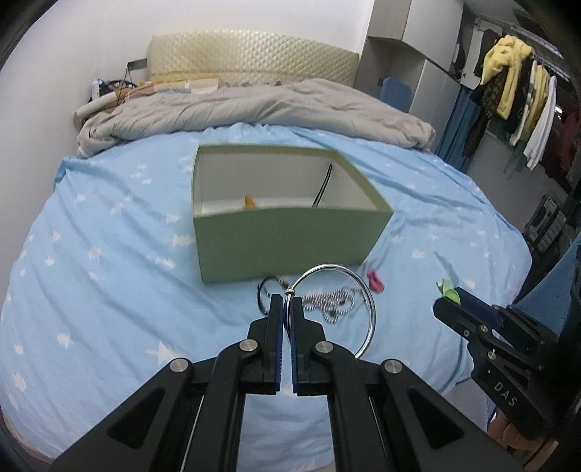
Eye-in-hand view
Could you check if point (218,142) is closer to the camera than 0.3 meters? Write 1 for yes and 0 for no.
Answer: 0
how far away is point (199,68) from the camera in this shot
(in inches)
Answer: Along the camera's viewing axis, point (199,68) is 47.5 inches out.
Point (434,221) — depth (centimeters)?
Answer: From where the picture was taken, point (434,221) is about 47.5 centimeters away.
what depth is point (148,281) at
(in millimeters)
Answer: The depth of point (148,281) is 252 millimeters.
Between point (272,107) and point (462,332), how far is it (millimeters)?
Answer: Going straight from point (462,332) to point (272,107) covers 819 millimeters.
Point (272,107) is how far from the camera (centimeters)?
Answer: From the lens, point (272,107) is about 69.3 centimeters away.
